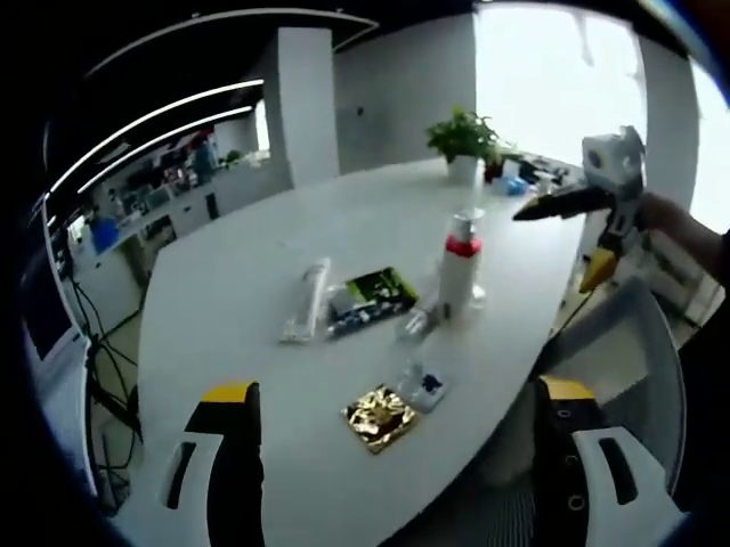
camera to pixel <477, 185> distance pls
Use cm. Digits only.
97.3
quick q: pixel <308, 307> under 20 cm from the cam?
No
What's nearer the camera in this picture, pixel <471, 146> or pixel <270, 176>?
pixel <471, 146>
